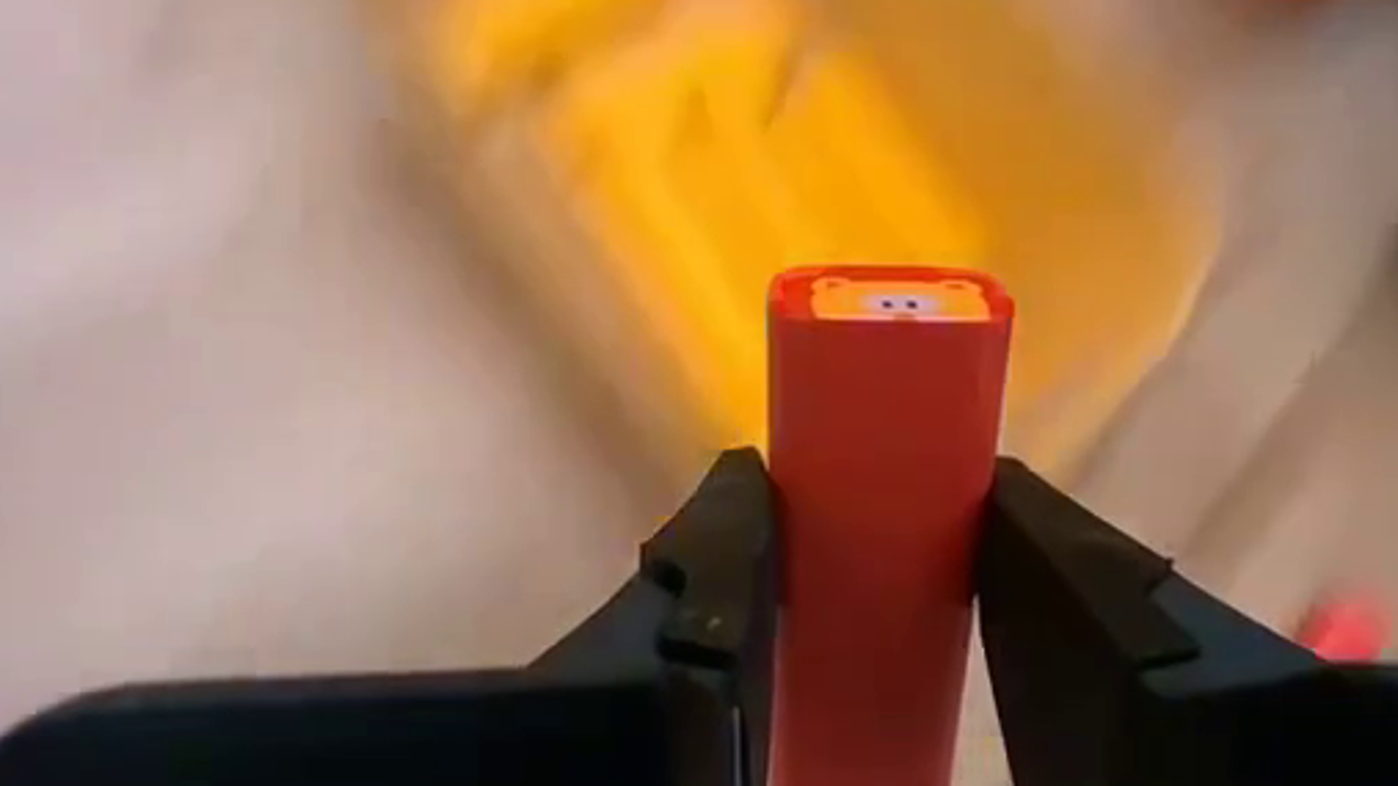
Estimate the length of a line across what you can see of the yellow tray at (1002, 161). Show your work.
Real span ≈ 20.1 cm
Opposite edges: (464, 164), (1167, 164)
Apparent span = 1167 - 464 = 703 px
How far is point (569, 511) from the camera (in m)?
0.216
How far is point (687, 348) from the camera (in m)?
0.230
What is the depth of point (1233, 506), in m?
0.315
